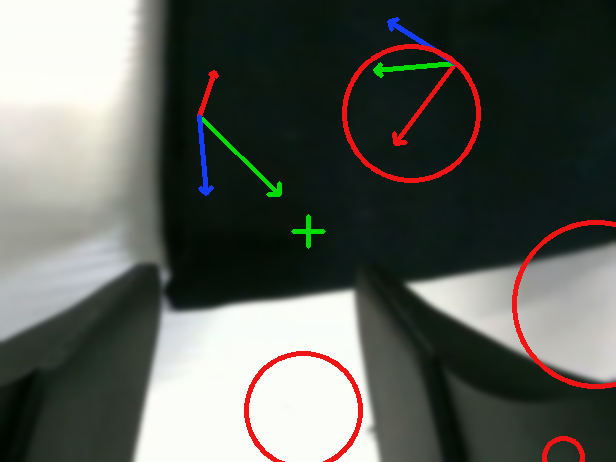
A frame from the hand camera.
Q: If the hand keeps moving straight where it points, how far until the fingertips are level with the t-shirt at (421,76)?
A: Approx. 74 millimeters.
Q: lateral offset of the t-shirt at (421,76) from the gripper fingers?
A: Right: 54 millimeters.
